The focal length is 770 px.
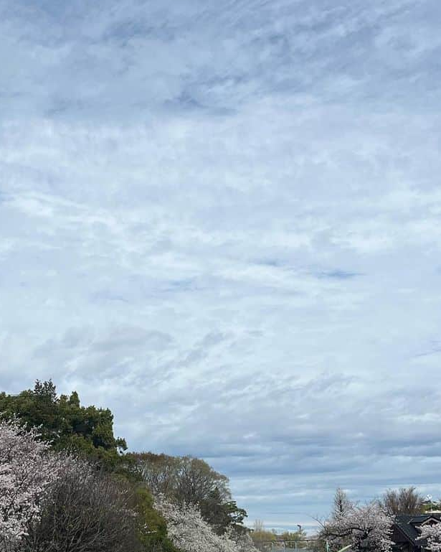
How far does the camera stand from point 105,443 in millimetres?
59644

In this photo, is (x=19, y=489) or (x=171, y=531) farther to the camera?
(x=171, y=531)

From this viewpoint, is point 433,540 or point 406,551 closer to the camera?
point 433,540

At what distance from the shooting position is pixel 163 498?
63336 mm

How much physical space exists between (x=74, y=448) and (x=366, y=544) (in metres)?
27.0

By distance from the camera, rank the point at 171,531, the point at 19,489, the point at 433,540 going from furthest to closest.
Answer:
1. the point at 171,531
2. the point at 433,540
3. the point at 19,489

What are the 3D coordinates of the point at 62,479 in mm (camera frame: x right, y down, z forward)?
(-7704, 9883, 36414)

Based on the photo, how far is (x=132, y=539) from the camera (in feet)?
123

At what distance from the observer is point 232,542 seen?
67.4 metres

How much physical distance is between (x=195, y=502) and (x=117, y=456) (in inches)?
855

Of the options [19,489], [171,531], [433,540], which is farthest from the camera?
[171,531]

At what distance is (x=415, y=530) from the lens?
63.4m

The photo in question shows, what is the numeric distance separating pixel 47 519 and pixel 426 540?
111ft

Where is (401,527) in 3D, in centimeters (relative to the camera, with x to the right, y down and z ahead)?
(1500, 2092, 6358)

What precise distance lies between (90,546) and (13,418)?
63.9 ft

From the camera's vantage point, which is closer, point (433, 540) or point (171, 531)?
point (433, 540)

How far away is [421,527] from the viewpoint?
3957cm

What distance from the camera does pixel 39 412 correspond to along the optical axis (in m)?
57.2

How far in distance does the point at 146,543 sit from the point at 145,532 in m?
0.94

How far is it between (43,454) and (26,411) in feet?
42.2

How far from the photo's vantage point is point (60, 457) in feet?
143

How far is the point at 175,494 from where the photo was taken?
2922 inches

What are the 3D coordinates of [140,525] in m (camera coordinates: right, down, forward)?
(-4.69, 14.55, 43.82)
